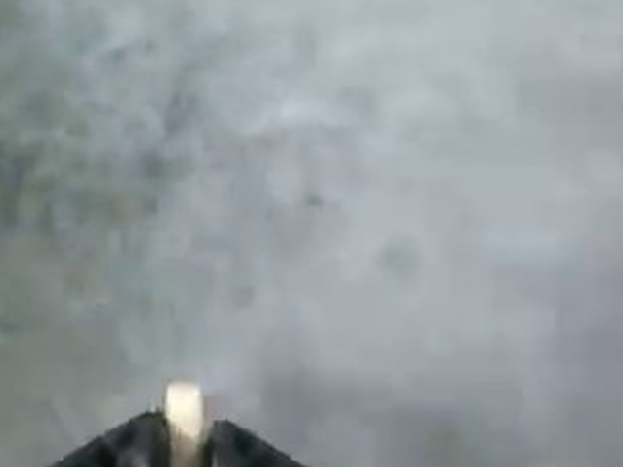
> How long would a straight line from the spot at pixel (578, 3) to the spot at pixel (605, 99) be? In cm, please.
1.6 cm.
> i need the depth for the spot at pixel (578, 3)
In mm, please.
157 mm.
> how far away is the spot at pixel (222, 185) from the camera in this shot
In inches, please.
6.0 in.
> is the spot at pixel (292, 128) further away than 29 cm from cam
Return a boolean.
False
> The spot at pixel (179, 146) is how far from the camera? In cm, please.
15.1 cm.
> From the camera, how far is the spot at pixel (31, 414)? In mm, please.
154 mm.
